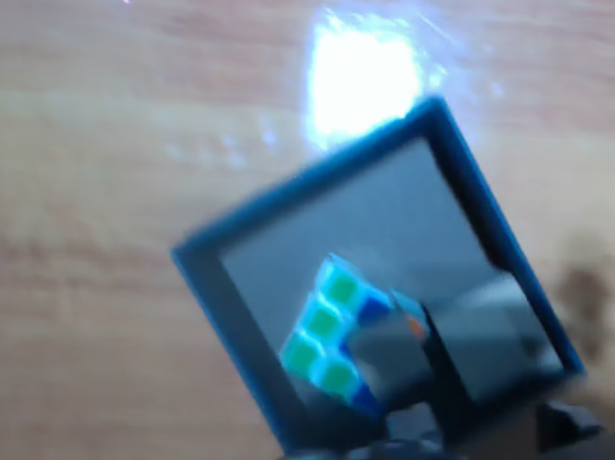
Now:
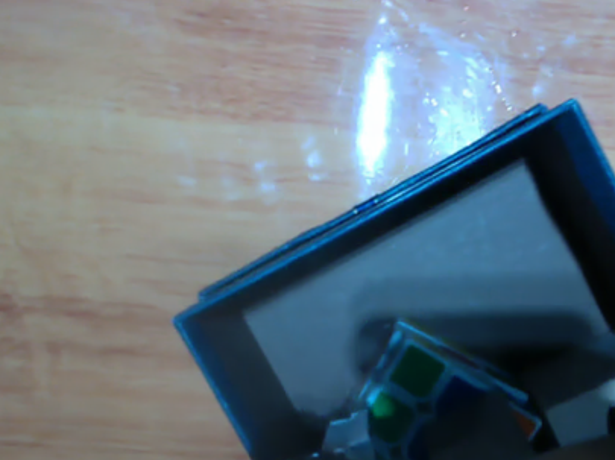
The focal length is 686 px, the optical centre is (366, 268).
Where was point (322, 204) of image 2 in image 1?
[277, 169]
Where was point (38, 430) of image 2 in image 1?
[63, 344]
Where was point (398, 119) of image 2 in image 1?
[333, 103]
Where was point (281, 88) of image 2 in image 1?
[244, 80]
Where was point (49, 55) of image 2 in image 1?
[63, 55]
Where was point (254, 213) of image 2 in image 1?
[225, 176]
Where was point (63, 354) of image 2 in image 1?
[80, 286]
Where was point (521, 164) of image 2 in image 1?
[425, 137]
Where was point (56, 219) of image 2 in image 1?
[72, 182]
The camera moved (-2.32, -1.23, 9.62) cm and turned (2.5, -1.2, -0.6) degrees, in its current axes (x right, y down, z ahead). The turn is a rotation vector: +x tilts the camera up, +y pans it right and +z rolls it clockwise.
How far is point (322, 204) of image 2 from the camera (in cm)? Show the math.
In image 1: (277, 169)
Lens distortion: small
Without the rotation = (277, 169) rotated by (-2.5, 1.2, 0.6) degrees = (293, 199)
Disparity in x = 293 − 322 = -29 px
Pixels from centre = 293 − 366 = -73 px
Depth = (focal length × move right − pixels from centre × move ahead) ÷ disparity = (686 × (-2.32) − (-73) × 9.62) ÷ (-29) = (-1591.52 − (-702.26)) ÷ (-29) = -889.26 ÷ (-29) = 30.7 cm
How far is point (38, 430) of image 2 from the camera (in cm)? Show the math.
In image 1: (63, 344)
Lens distortion: small
Without the rotation = (63, 344) rotated by (-2.5, 1.2, 0.6) degrees = (77, 371)
Disparity in y = 371 − 430 = -59 px
Pixels from centre = 371 − 268 = 103 px
Depth = (focal length × move down − pixels from centre × move ahead) ÷ disparity = (686 × (-1.23) − 103 × 9.62) ÷ (-59) = (-843.78 − 990.86) ÷ (-59) = -1834.64 ÷ (-59) = 31.1 cm
